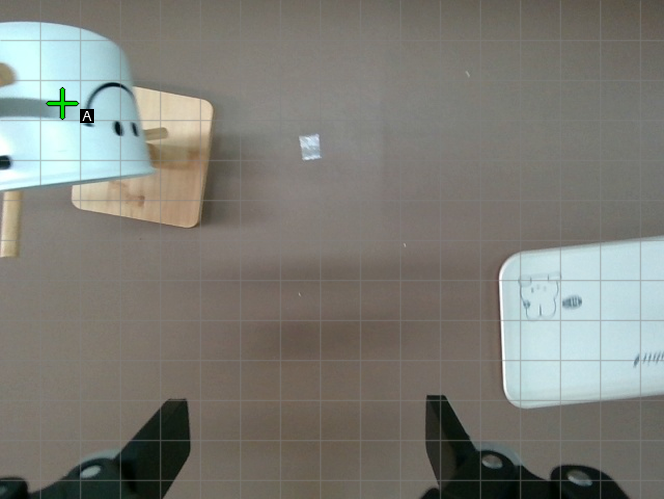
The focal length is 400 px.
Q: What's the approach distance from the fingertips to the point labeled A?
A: 3.0 inches
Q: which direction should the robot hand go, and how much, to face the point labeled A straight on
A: 5.8 inches left; 5.6 inches up
